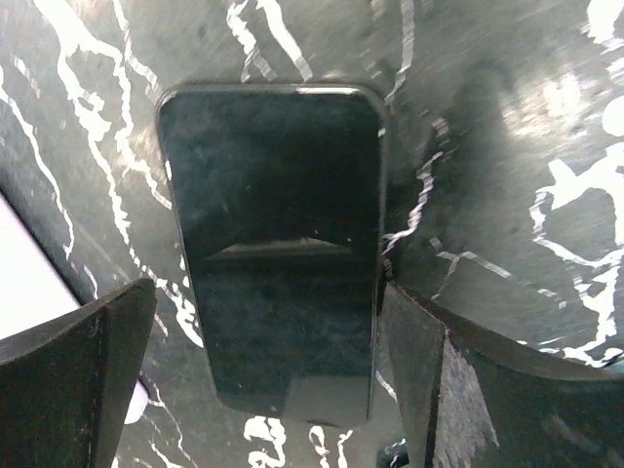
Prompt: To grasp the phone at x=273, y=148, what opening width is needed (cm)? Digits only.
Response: 7.0

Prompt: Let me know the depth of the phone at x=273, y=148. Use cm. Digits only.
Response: 12.8

